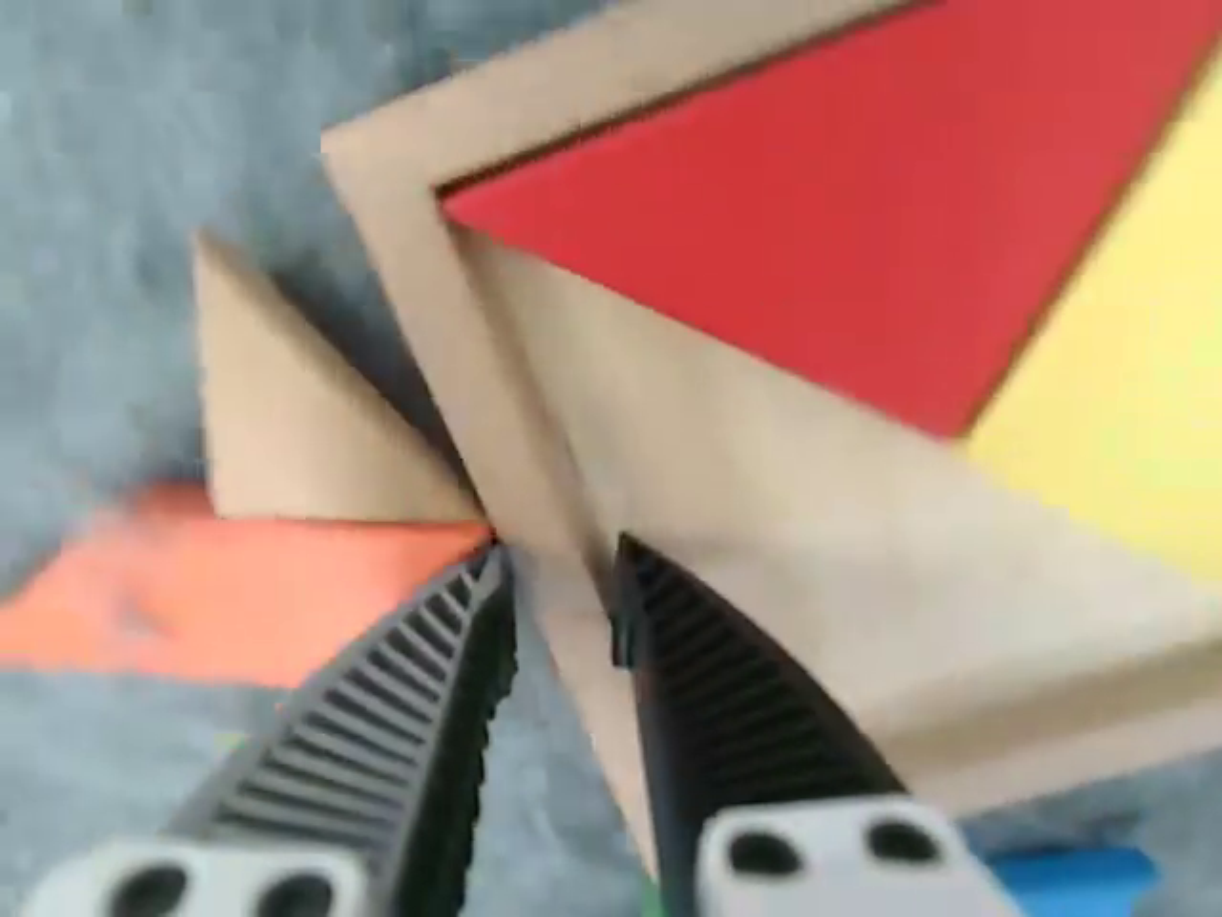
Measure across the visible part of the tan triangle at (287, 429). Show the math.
True span ≈ 2.4 cm
Edge pixels: (213, 503), (352, 367)
Apparent span = √((352 - 213)² + (503 - 367)²) = 194 px
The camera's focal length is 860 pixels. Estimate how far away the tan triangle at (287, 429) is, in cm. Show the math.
Distance from the camera = focal length × true span / apparent span = 860 × 2.4 / 194 = 10.6 cm
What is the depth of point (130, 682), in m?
0.133
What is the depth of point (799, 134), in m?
0.095
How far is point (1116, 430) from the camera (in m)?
0.112
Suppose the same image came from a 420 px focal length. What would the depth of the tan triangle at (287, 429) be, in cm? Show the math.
Distance from the camera = focal length × true span / apparent span = 420 × 2.4 / 194 = 5.2 cm
